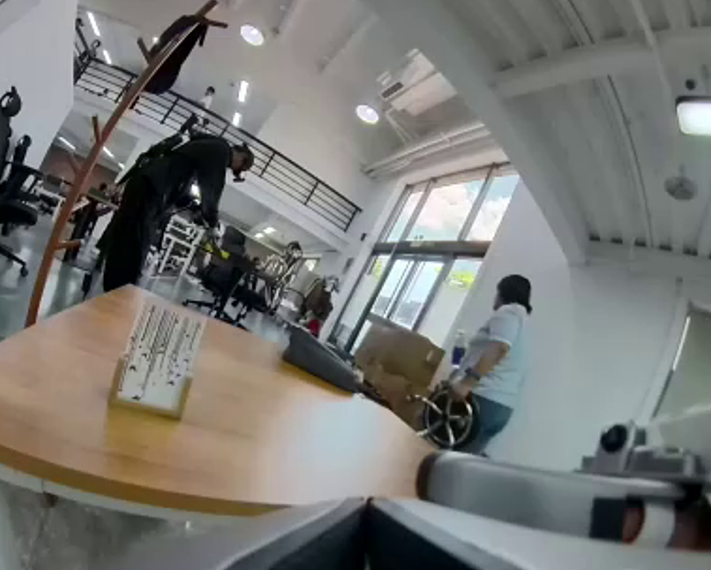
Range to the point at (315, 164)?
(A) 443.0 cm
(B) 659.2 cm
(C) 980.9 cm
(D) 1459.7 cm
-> B
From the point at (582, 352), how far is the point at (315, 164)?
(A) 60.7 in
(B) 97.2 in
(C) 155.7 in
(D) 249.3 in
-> D
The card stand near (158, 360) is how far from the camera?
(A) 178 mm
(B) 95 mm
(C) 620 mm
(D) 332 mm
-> D
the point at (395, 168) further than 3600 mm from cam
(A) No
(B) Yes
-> B
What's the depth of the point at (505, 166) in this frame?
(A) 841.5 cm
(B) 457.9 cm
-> B
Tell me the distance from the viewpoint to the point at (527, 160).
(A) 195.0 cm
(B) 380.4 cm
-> A
